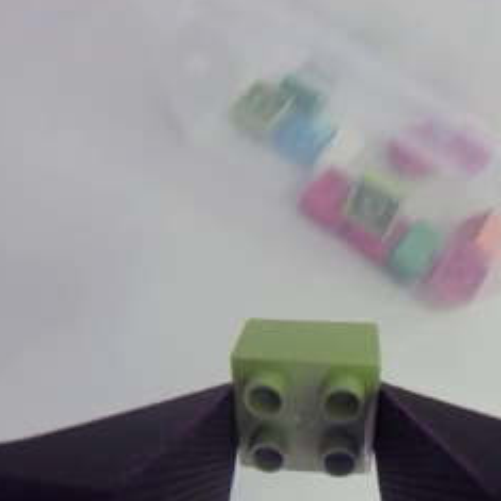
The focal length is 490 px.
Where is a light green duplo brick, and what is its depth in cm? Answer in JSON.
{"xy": [303, 397], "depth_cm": 9.6}
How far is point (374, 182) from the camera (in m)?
0.24
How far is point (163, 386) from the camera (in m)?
0.27
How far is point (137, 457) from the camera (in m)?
0.05
